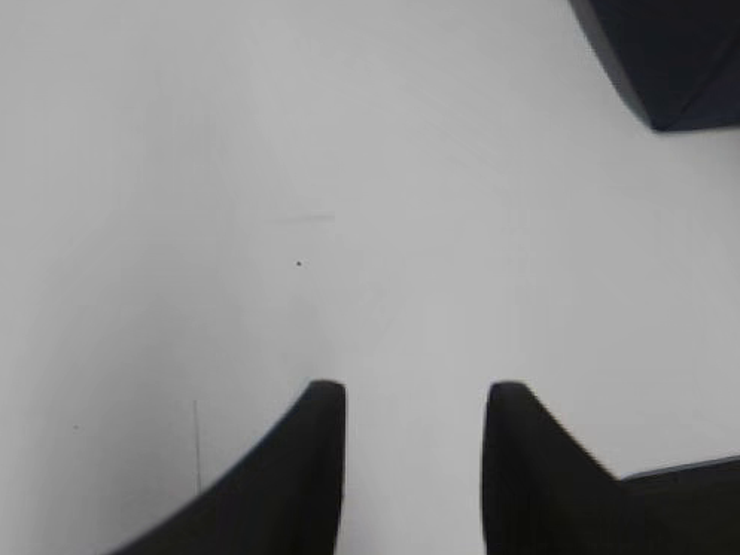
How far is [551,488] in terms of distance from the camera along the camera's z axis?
8.4 centimetres

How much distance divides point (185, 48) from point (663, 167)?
297 millimetres

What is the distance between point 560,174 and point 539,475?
0.347m

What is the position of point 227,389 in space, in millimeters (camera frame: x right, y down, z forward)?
(-68, 53, 354)

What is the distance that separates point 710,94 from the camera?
1.278 feet

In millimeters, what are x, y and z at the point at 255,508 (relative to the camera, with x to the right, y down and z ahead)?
(-12, 24, 79)

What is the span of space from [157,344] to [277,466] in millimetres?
292

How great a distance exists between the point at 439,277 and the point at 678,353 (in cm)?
12.5

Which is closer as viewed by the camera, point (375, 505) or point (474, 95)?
point (375, 505)

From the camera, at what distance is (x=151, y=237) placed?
0.393m

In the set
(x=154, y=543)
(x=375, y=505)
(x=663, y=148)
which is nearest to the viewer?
(x=154, y=543)

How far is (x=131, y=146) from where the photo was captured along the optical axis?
42.2 cm

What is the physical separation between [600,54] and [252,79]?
22.0 centimetres

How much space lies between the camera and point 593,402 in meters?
0.349

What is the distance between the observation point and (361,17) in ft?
1.550

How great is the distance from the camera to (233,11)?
1.554 ft

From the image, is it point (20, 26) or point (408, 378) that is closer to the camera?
point (408, 378)

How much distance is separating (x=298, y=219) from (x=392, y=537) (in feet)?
0.560

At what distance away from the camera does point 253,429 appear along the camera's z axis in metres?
0.345

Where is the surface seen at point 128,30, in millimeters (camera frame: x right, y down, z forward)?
(-150, -155, 464)

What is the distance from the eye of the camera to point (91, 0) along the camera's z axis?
1.563 feet

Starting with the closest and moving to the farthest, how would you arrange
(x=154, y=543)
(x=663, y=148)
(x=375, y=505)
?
(x=154, y=543) < (x=375, y=505) < (x=663, y=148)
